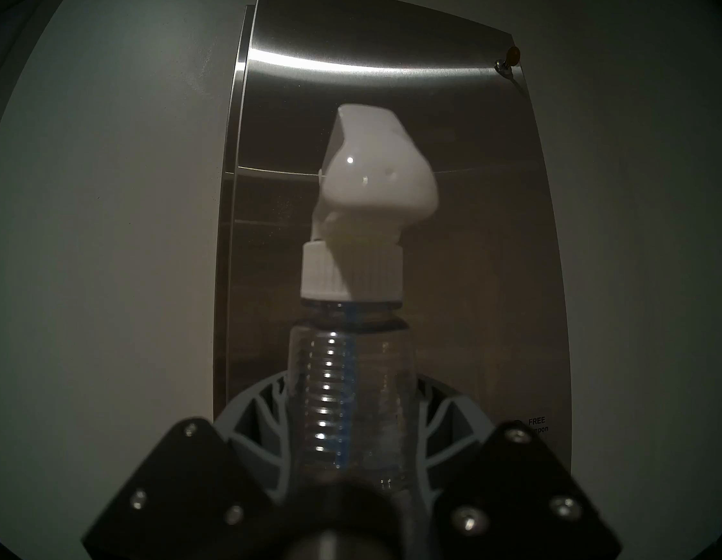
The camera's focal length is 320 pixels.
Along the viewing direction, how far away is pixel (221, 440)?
7.2 cm
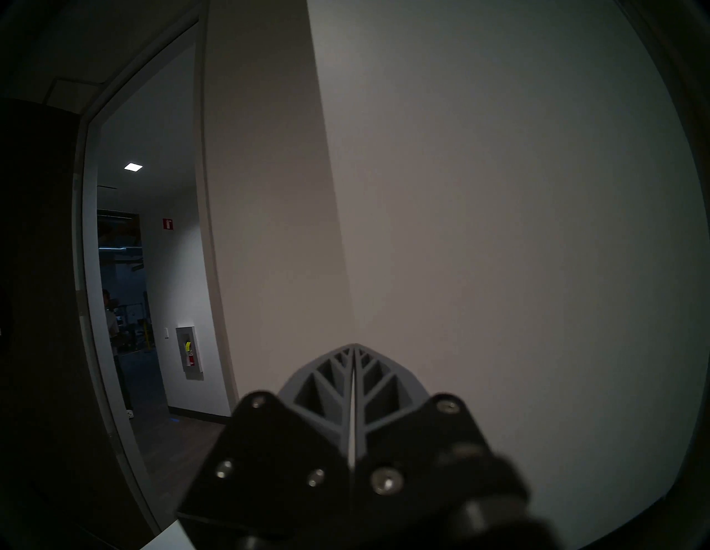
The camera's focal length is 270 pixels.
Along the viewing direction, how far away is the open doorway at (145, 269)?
308.1 cm
